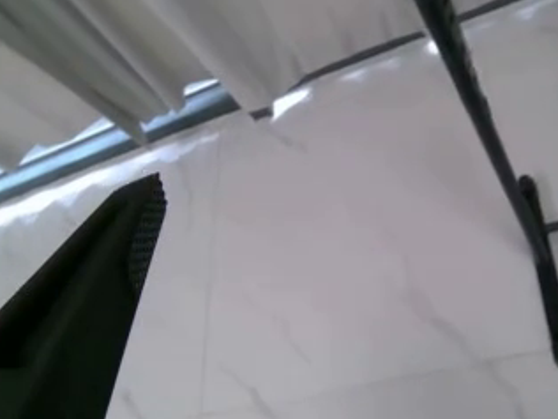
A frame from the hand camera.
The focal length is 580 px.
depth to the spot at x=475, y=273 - 117 centimeters
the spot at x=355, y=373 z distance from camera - 120 centimeters
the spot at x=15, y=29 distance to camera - 142 centimeters
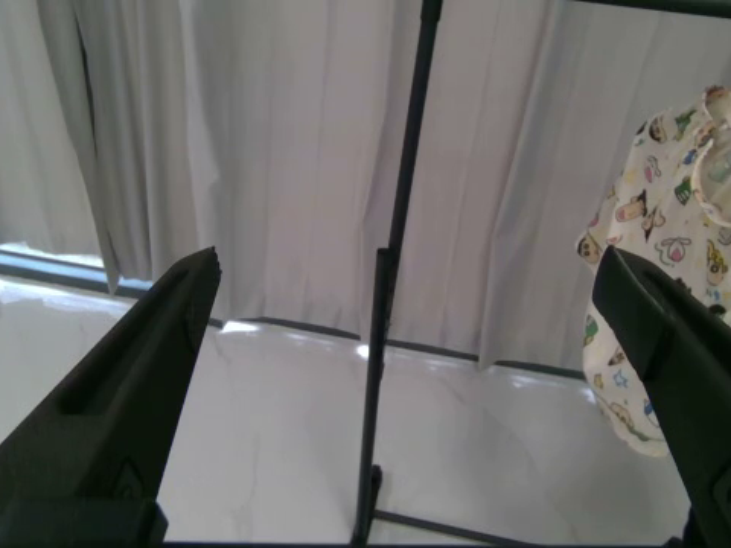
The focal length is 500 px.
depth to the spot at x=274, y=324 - 179 centimeters
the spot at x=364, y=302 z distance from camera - 169 centimeters
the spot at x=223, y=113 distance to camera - 144 centimeters
